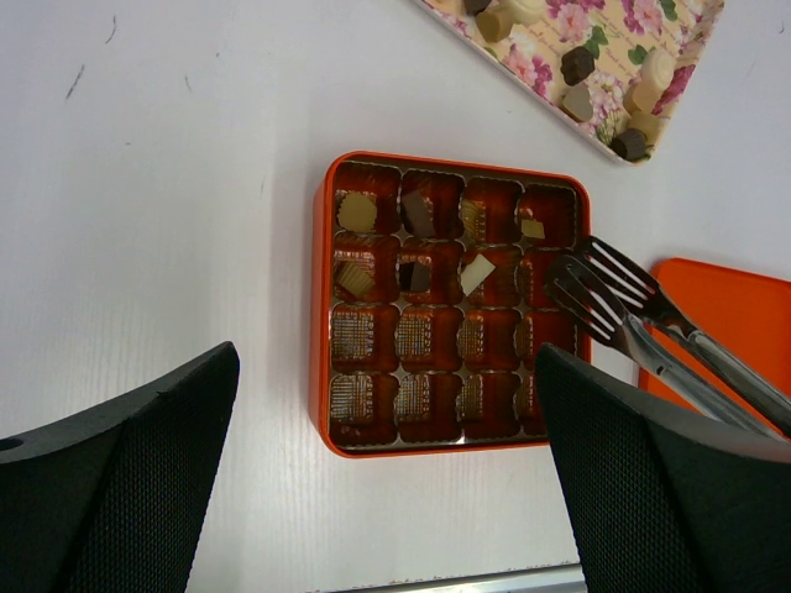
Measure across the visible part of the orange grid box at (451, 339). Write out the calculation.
Physical size ≈ 17.9 cm
Edge pixels: (451, 162), (451, 450)
Size in pixels = 450 - 162 = 288 px
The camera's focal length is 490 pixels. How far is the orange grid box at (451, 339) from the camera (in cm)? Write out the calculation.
Depth = focal length × physical size / size in pixels = 490 × 17.9 / 288 = 30.5 cm
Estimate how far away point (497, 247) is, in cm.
34.7
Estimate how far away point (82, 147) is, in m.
0.295
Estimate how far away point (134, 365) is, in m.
0.299
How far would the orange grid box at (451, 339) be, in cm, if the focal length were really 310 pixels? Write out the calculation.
Depth = focal length × physical size / size in pixels = 310 × 17.9 / 288 = 19.3 cm
